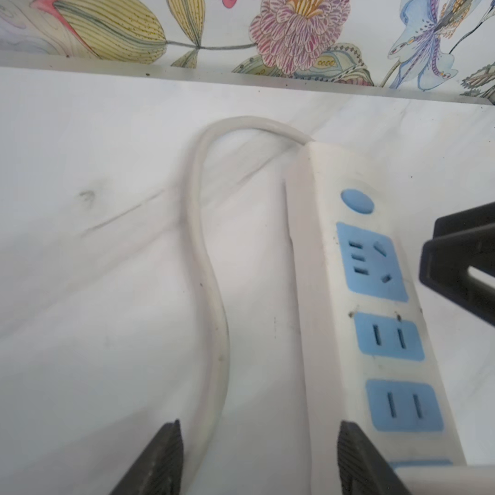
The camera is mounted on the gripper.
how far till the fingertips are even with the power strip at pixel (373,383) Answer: approx. 1.6 cm
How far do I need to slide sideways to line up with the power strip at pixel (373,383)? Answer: right by 3.8 cm
